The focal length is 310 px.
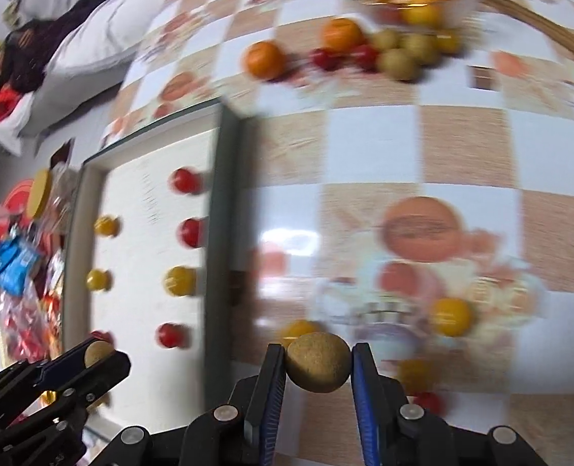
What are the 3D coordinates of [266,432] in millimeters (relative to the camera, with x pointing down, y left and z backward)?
(51, 6, -69)

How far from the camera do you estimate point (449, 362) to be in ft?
0.494

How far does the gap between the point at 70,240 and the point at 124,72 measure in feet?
3.992

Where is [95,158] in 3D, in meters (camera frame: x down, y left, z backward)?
(-0.091, 0.217, -0.300)

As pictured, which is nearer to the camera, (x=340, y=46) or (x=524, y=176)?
(x=524, y=176)

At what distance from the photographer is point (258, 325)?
20.5 centimetres

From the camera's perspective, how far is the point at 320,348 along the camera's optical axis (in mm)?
108

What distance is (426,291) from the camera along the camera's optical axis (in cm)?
16.7

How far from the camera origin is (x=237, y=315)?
21.4 cm

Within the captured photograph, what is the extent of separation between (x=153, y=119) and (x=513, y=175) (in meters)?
0.346

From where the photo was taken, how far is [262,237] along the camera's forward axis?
0.220 meters

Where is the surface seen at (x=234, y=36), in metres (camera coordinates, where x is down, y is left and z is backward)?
(-0.223, 0.063, -0.300)

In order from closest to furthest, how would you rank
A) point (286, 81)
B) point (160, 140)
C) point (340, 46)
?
1. point (340, 46)
2. point (286, 81)
3. point (160, 140)

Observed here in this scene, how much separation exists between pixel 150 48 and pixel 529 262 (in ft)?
1.715

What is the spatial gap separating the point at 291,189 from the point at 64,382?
0.681ft

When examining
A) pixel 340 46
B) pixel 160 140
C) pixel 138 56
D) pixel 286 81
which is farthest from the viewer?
pixel 138 56

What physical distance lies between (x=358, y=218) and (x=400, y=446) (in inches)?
5.88

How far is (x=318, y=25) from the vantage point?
256mm

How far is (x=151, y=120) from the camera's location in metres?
0.318

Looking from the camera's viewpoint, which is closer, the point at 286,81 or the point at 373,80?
the point at 373,80

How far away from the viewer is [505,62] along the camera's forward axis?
0.176 meters

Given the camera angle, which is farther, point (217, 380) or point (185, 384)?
point (185, 384)

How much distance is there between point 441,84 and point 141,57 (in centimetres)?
42.0
